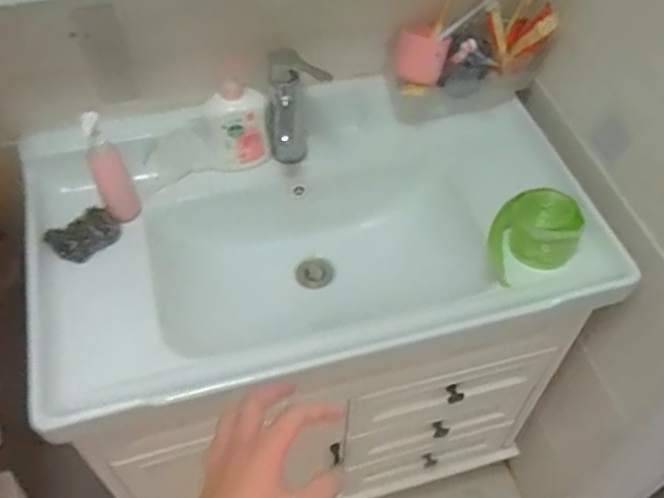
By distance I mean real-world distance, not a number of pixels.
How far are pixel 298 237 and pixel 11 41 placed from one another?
0.497 meters

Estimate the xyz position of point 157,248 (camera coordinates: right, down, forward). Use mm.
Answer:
(-261, -1, 966)

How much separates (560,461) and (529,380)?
32.0 cm

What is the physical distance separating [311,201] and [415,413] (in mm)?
395

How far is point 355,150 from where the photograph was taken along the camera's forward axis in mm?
1070

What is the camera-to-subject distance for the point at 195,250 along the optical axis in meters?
1.005

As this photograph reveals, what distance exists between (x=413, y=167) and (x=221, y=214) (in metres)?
0.328

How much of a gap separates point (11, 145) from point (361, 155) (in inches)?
21.01

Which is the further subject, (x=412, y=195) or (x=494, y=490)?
(x=494, y=490)

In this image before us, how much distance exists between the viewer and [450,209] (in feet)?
3.554

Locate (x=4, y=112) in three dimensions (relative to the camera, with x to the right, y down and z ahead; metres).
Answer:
(-0.463, -0.193, 0.911)

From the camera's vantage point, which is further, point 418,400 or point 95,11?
point 418,400

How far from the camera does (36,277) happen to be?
86.7 cm

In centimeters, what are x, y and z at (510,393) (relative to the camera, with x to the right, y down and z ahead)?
(30.8, 25.0, 111.5)

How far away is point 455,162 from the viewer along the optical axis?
1.077 meters

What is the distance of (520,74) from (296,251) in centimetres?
46.1

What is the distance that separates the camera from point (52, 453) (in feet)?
3.564

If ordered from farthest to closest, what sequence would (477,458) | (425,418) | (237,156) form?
(477,458) → (425,418) → (237,156)

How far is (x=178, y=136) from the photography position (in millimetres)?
997

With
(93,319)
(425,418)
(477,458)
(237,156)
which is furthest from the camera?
(477,458)

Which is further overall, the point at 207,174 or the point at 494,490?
the point at 494,490

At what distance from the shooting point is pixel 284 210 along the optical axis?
1.057 meters

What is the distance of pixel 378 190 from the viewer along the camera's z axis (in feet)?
3.561
